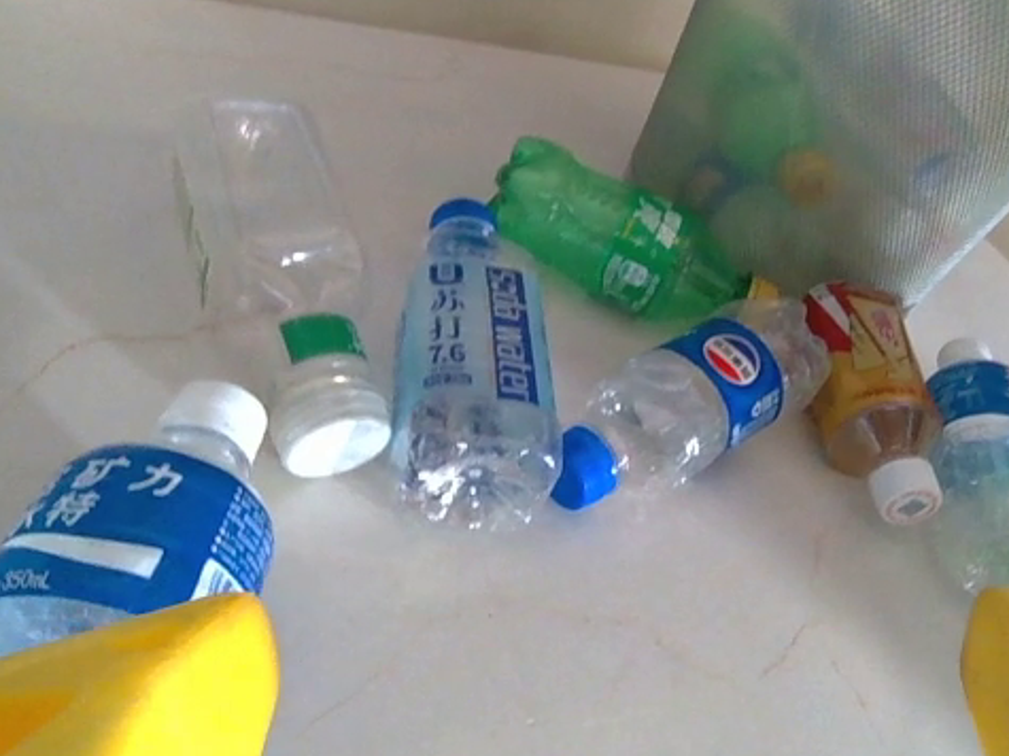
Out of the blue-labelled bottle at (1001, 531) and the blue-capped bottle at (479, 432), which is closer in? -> blue-capped bottle
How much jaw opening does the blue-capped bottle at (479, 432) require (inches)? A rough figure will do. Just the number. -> 2
